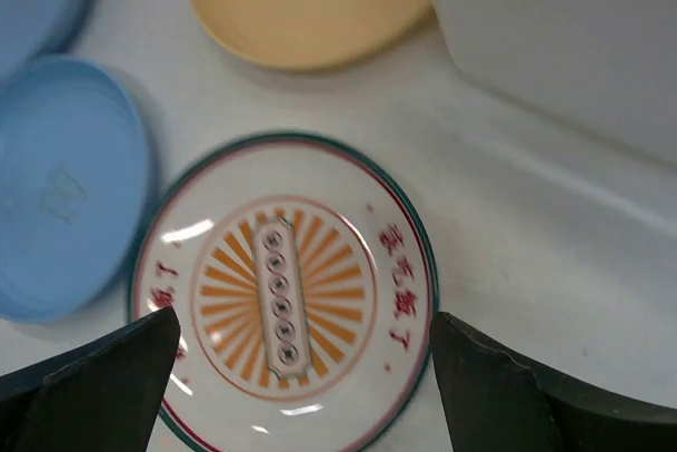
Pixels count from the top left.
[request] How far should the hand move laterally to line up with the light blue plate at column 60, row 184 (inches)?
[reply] Left: 7.9 inches
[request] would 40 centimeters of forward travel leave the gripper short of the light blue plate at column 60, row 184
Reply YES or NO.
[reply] NO
